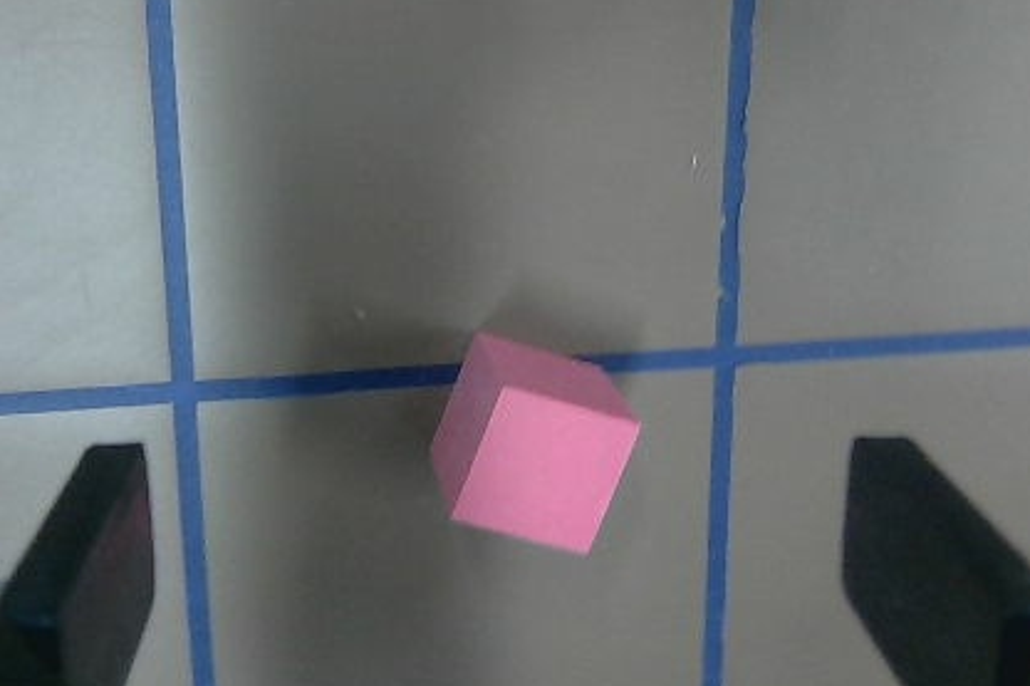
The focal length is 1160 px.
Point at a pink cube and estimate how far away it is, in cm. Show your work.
Pixel: (538, 432)
Edges: (443, 418), (623, 472)
Apparent size = √((623 - 443)² + (472 - 418)²) = 188 px
Actual size ≈ 7.8 cm
Distance from the camera = focal length × actual size / apparent size = 1160 × 7.8 / 188 = 48.1 cm
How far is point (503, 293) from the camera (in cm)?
49.2
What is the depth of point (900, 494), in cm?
12.7
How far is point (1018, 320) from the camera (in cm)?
52.7
